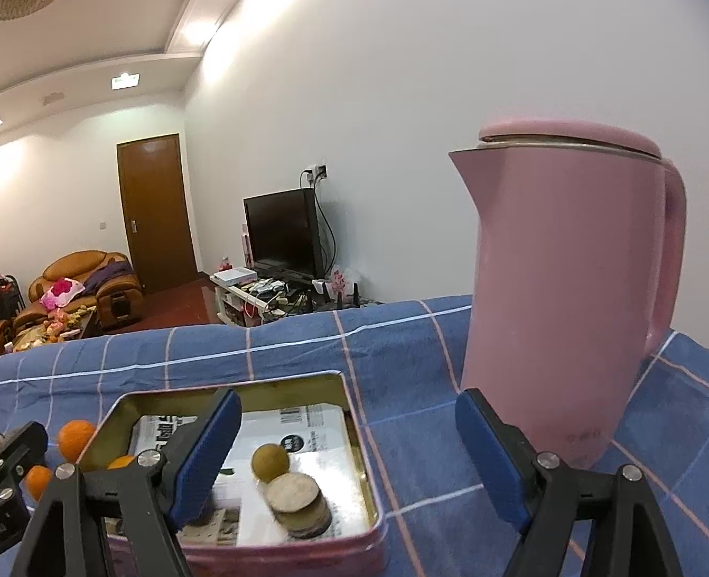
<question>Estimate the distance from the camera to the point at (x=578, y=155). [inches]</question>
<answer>4.3 inches, roughly.</answer>
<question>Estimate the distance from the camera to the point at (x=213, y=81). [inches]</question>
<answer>99.3 inches, roughly.</answer>
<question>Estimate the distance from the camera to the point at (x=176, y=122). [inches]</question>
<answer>138.6 inches, roughly.</answer>
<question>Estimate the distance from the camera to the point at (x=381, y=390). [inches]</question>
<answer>10.8 inches, roughly.</answer>
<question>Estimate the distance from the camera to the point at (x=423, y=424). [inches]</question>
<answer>9.5 inches, roughly.</answer>
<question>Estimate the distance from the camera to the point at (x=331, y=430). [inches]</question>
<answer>9.5 inches, roughly.</answer>
